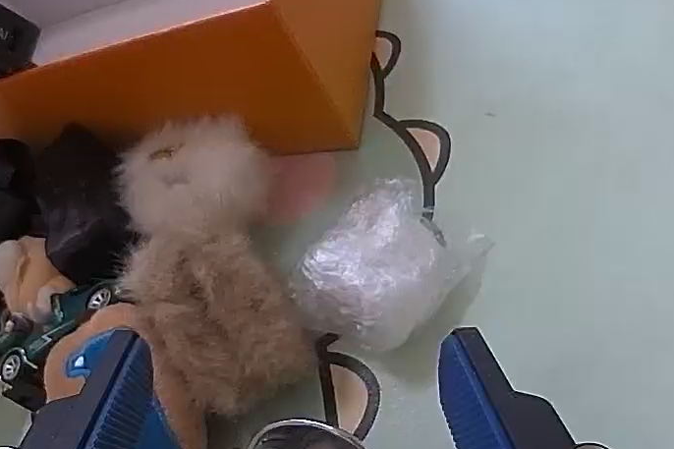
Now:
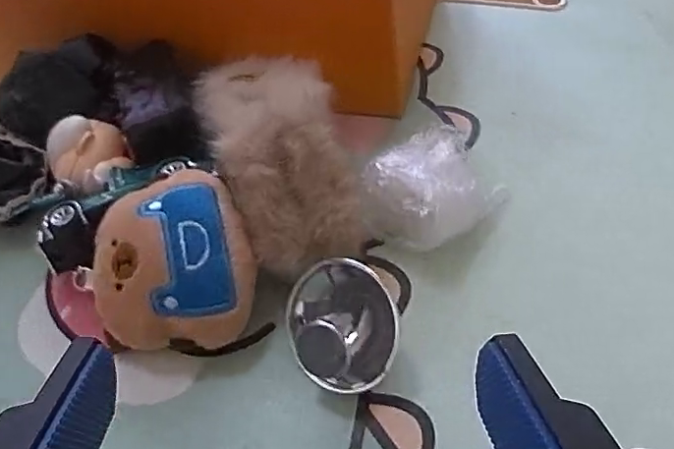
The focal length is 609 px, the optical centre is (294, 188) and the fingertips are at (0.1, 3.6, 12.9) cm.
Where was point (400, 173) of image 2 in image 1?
[330, 278]
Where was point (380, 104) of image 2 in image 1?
[329, 138]
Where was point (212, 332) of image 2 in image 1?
out of view
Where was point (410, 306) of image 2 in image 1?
[380, 413]
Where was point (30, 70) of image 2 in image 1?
out of view
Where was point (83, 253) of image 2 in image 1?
[43, 395]
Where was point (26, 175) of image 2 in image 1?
out of view
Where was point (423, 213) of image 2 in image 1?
[364, 325]
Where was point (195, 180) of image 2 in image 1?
[113, 324]
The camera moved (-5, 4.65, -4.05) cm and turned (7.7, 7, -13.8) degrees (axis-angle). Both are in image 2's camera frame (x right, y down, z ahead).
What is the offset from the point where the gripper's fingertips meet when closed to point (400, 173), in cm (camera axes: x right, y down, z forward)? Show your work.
In image 1: (330, 278)
Lens distortion: small
With the camera's turn undone = (330, 278) rotated by (-7.7, -7, 13.8) degrees = (223, 361)
Parallax in y = 361 - 173 = 188 px
Pixels from centre = 361 - 188 = 173 px
Depth = (focal length * move down - pixels from centre * move ahead) / parallax = (609 * 4.65 - 173 * (-4.05)) / 188 = (2831.85 - (-700.65)) / 188 = 3532.5 / 188 = 18.8 cm
Right of the camera = (x - centre x) * depth / focal length = (400 - 294) * 18.8 / 609 = 3.3 cm
Down from the camera = (y - centre y) * depth / focal length = (173 - 188) * 18.8 / 609 = -0.5 cm
From the fingertips = (right, down, depth) - fingertips = (3.3, -0.5, 18.8) - (0.1, 3.6, 12.9) = (3.2, -4.1, 5.9) cm
Between the fingers? no
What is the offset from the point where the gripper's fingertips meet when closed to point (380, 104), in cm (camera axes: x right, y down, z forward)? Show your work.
In image 1: (329, 138)
Lens distortion: small
With the camera's turn undone = (329, 138) rotated by (-7.7, -7, 13.8) degrees = (256, 220)
Parallax in x = 256 - 380 = -124 px
Pixels from centre = 256 - 294 = -38 px
Depth = (focal length * move right - pixels from centre * move ahead) / parallax = (609 * (-5) - (-38) * (-4.05)) / (-124) = (-3045 - 153.9) / (-124) = -3198.9 / (-124) = 25.8 cm
Right of the camera = (x - centre x) * depth / focal length = (380 - 294) * 25.8 / 609 = 3.6 cm
Down from the camera = (y - centre y) * depth / focal length = (104 - 188) * 25.8 / 609 = -3.6 cm
From the fingertips = (right, down, depth) - fingertips = (3.6, -3.6, 25.8) - (0.1, 3.6, 12.9) = (3.5, -7.2, 12.9) cm
Between the fingers? no
